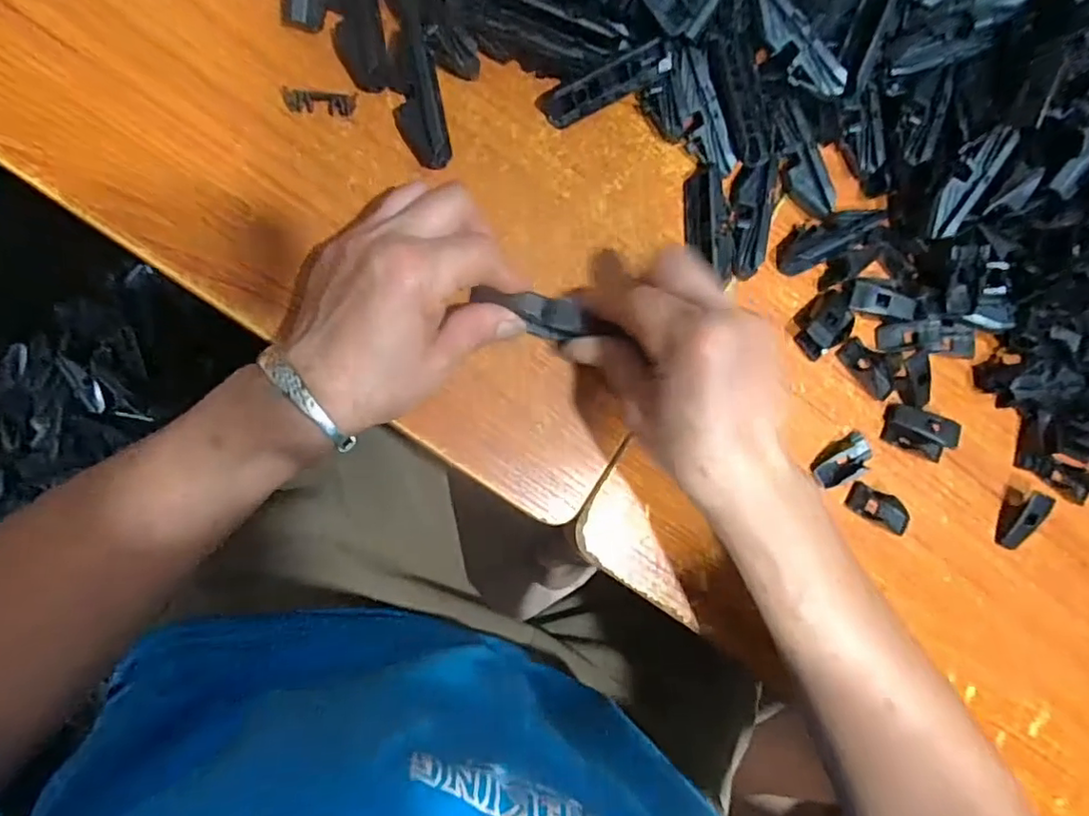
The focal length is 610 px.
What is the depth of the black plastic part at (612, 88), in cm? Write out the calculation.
Edge pixels: (544, 114), (670, 52)
Actual span ≈ 7.9 cm
Span in the image = √((670 − 544)² + (114 − 52)²) = 140 px
Distance = focal length × actual span / span in the image = 610 × 7.9 / 140 = 34.4 cm
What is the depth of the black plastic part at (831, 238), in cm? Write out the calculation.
Edge pixels: (775, 262), (887, 212)
Actual span ≈ 7.3 cm
Span in the image = √((887 − 775)² + (262 − 212)²) = 123 px
Distance = focal length × actual span / span in the image = 610 × 7.3 / 123 = 36.2 cm
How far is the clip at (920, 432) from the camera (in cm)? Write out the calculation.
Edge pixels: (883, 415), (959, 443)
Actual span ≈ 4.9 cm
Span in the image = √((959 − 883)² + (443 − 415)²) = 81 px
Distance = focal length × actual span / span in the image = 610 × 4.9 / 81 = 36.9 cm
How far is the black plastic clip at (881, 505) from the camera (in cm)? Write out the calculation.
Edge pixels: (848, 491), (909, 523)
Actual span ≈ 4.2 cm
Span in the image = √((909 − 848)² + (523 − 491)²) = 69 px
Distance = focal length × actual span / span in the image = 610 × 4.2 / 69 = 37.1 cm
